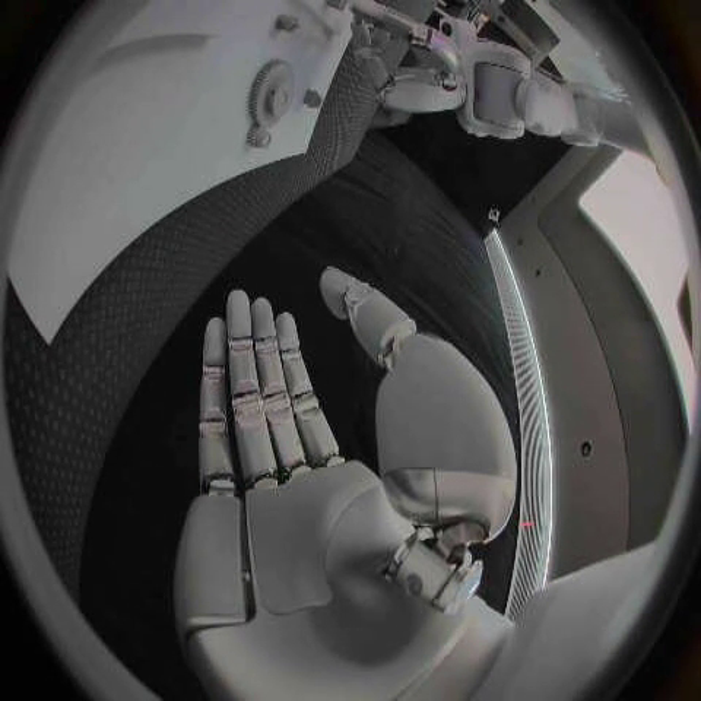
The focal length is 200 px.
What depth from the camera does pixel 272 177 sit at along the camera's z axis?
0.241 m

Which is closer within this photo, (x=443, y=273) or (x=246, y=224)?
(x=246, y=224)

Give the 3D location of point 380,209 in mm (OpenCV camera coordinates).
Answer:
(250, -793, 1232)

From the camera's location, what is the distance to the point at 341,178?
1159mm

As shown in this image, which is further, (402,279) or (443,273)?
(443,273)

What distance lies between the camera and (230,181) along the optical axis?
166mm

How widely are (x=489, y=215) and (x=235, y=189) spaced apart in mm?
3197

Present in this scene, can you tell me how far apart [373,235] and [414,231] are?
0.502 metres

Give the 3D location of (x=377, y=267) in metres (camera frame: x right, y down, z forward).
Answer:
(0.172, -0.347, 0.986)

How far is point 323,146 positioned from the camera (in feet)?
1.078

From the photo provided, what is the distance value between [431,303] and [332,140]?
97.5 centimetres

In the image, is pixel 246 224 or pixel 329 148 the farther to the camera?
pixel 329 148

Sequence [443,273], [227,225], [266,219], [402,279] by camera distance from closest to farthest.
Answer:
[227,225] < [266,219] < [402,279] < [443,273]

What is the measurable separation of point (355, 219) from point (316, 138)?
82.0 centimetres

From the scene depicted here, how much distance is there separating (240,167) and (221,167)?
0.031 meters

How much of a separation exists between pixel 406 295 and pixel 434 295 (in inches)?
11.12

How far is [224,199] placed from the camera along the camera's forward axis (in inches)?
6.85

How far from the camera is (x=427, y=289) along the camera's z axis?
3.785 feet

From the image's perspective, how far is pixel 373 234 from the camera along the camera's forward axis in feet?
3.514

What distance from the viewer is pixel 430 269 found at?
4.144 ft

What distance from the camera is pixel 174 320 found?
7.26 inches

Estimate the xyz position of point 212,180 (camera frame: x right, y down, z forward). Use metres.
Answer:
(-0.130, -0.133, 0.138)

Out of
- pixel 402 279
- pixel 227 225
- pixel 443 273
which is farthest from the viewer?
pixel 443 273
